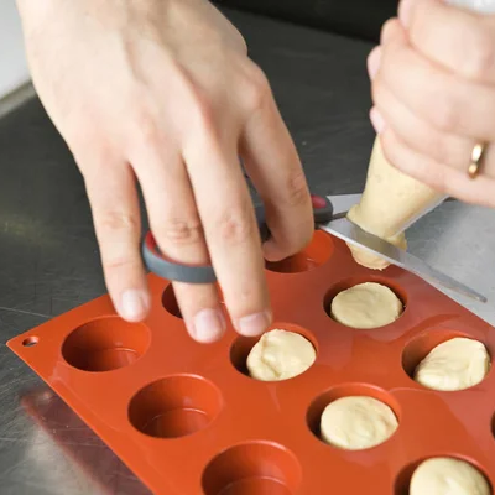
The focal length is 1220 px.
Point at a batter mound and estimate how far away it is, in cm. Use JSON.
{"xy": [453, 365], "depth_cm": 55.6}
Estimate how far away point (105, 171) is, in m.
0.480
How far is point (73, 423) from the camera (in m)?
0.546
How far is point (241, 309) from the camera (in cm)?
49.6
